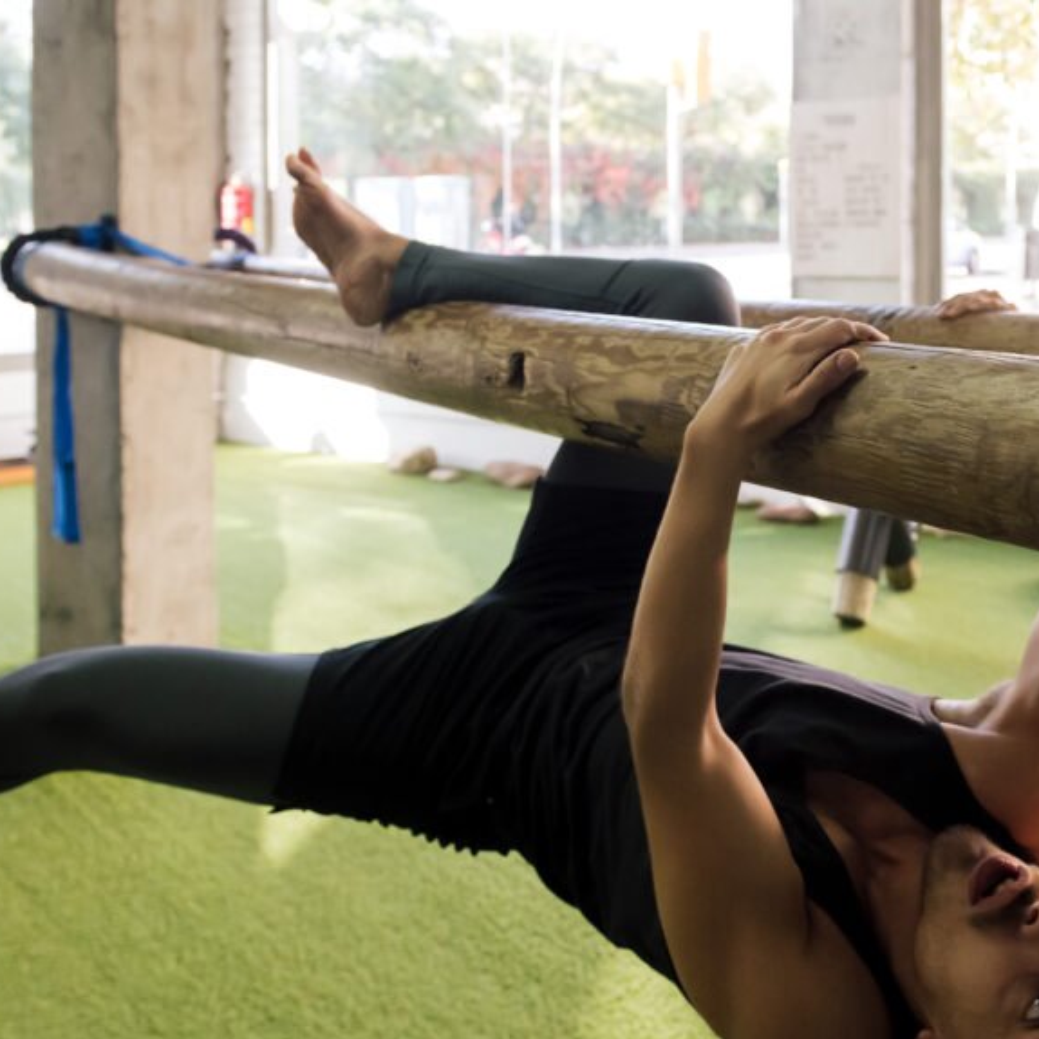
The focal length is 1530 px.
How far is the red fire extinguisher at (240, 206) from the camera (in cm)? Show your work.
Opposite edges: (238, 173), (239, 232)
Real size: about 31.0 cm
Size in the image = sqrt((239 - 238)^2 + (232 - 173)^2) = 59 px
Depth = focal length * real size / size in the image = 1530 * 31.0 / 59 = 803.9 cm
